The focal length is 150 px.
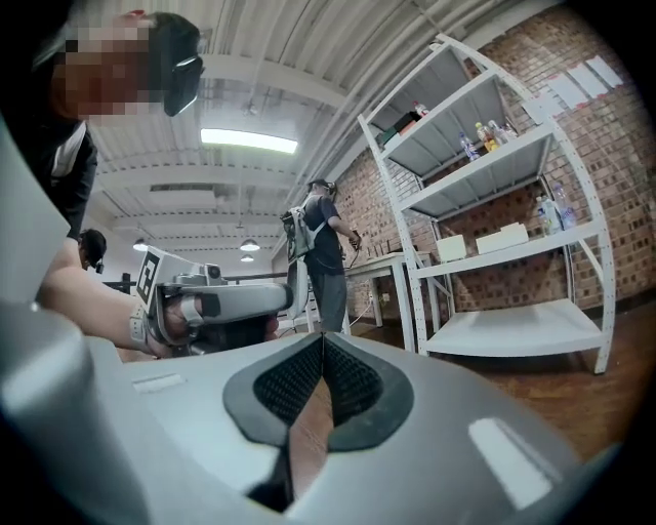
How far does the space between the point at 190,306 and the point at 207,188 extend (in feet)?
11.873

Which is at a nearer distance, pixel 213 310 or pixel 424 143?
pixel 213 310

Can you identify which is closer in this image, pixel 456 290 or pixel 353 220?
pixel 456 290

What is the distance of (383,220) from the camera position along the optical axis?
1763 mm

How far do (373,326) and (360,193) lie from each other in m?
1.831

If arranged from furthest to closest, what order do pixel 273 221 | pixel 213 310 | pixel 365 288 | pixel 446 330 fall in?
pixel 273 221
pixel 365 288
pixel 446 330
pixel 213 310

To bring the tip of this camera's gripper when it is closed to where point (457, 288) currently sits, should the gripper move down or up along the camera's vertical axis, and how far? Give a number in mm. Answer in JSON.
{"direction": "down", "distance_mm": 189}

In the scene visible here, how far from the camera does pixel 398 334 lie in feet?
4.625

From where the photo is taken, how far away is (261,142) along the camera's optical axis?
154.3 cm

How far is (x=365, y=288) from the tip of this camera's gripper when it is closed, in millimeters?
2092

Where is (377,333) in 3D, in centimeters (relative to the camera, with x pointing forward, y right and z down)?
(159.8, 57.2, 82.7)

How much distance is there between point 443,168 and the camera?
42.34 inches

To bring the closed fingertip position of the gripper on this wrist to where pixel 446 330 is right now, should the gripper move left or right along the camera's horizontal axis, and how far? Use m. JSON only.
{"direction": "right", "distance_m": 0.780}

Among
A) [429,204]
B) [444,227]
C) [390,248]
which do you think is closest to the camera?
[429,204]

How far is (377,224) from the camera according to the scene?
1.854 m

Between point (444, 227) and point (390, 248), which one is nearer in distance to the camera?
point (444, 227)

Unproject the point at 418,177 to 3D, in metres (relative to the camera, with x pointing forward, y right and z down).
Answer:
(1.282, 0.897, -0.800)

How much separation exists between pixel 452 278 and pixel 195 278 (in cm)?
157.4

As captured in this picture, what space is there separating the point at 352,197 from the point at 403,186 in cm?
88.1

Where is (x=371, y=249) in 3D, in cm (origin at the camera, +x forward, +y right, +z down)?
(196.3, 58.2, -13.3)

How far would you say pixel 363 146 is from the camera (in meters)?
1.969

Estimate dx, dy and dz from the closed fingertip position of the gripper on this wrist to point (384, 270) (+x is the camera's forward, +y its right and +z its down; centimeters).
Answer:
(105.0, 45.7, 2.6)

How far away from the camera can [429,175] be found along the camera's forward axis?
3.899 ft

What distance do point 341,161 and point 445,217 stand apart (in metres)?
2.058

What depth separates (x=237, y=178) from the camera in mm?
2425

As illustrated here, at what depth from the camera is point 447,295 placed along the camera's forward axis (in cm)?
109.2

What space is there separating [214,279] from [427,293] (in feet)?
5.366
